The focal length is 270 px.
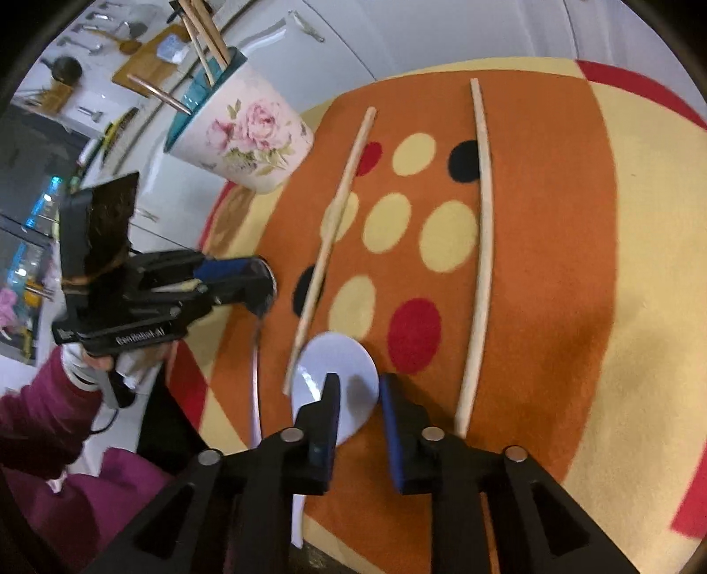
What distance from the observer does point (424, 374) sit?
11.6cm

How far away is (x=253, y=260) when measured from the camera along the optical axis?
19.6cm

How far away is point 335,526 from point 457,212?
18.0 cm

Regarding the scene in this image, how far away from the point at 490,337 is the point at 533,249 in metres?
0.045

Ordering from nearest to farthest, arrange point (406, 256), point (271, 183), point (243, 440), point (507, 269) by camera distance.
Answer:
point (507, 269)
point (406, 256)
point (243, 440)
point (271, 183)

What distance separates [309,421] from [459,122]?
0.191m

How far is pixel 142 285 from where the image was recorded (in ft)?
0.537

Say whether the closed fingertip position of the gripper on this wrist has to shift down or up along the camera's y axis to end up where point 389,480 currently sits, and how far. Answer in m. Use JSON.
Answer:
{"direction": "down", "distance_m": 0.041}

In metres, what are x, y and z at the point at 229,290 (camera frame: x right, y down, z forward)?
(-0.084, -0.016, 0.166)

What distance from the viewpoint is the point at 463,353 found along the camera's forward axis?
10.9 centimetres

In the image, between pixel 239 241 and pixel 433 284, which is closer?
pixel 433 284

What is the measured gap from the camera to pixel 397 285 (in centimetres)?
13.6

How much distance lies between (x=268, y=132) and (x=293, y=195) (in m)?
0.064

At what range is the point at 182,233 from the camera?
0.622m

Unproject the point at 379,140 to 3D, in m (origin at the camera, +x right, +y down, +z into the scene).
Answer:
(0.018, -0.131, 0.175)

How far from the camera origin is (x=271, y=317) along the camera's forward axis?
0.609 ft

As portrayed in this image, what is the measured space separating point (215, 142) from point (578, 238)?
0.250 metres

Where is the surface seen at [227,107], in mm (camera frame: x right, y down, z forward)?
(-100, -160, 147)

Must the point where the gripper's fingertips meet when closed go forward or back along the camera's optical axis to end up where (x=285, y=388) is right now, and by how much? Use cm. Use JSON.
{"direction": "forward", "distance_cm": 2.8}

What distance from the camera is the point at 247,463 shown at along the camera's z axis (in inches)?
2.73

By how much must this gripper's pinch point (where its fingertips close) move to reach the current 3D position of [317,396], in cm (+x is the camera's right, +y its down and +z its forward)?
(-2.2, 0.8, 1.3)

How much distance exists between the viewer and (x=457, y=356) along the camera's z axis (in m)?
0.110

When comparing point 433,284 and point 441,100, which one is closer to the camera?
point 433,284

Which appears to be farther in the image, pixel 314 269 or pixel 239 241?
pixel 239 241

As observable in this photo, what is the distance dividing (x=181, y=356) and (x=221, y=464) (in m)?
0.265

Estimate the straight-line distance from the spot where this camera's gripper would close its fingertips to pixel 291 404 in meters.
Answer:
0.051

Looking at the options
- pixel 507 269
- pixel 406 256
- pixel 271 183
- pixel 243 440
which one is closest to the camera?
pixel 507 269
